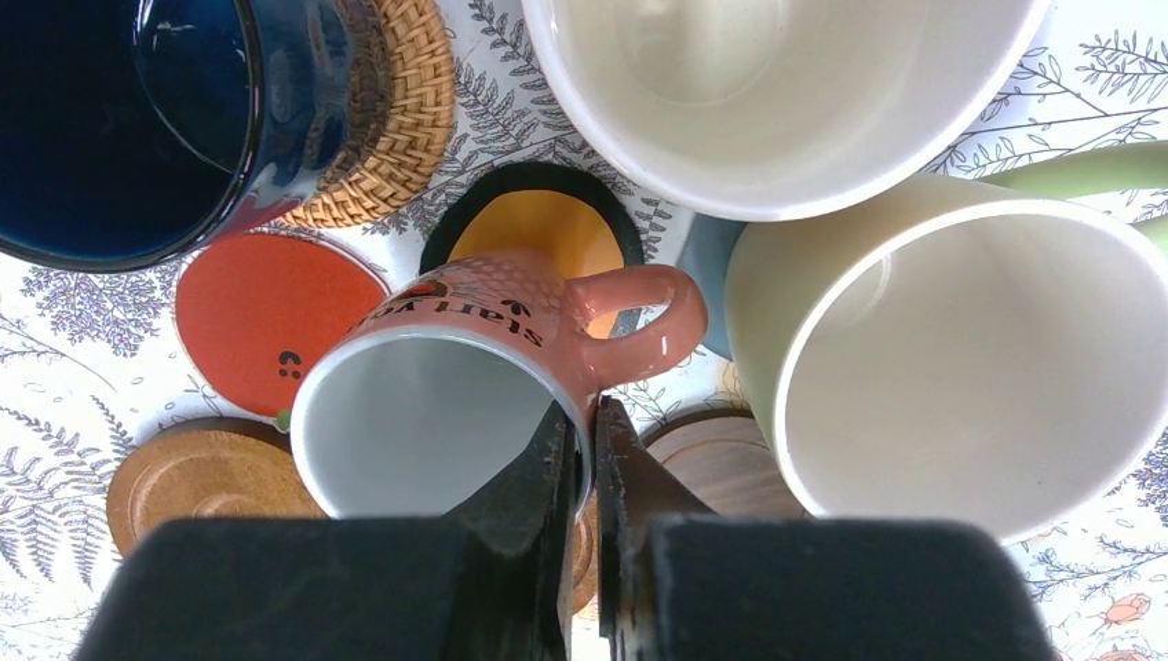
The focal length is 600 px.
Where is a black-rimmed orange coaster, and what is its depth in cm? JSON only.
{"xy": [541, 207], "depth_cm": 20.8}
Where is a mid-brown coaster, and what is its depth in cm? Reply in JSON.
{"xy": [395, 172], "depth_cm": 20.2}
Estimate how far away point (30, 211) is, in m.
0.130
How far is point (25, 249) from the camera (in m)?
0.124
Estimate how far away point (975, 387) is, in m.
0.162
